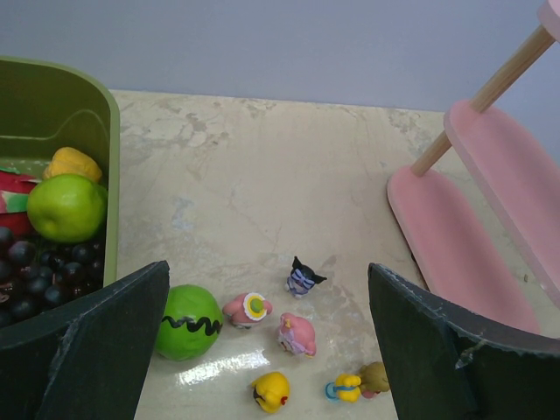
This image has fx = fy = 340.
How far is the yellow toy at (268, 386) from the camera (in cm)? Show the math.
Real size ≈ 3.7 cm
Endpoints: (260, 376), (283, 404)
Apparent size = sqrt((283 - 260)^2 + (404 - 376)^2) = 36 px
Depth = focal length * real size / apparent size = 340 * 3.7 / 36 = 34.9 cm
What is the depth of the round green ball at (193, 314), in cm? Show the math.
Real size ≈ 7.5 cm
Endpoints: (182, 359), (201, 287)
Apparent size = sqrt((201 - 182)^2 + (359 - 287)^2) = 74 px
Depth = focal length * real size / apparent size = 340 * 7.5 / 74 = 34.5 cm
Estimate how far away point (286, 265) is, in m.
0.508
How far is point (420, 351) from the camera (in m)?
0.091
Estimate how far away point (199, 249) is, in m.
0.479
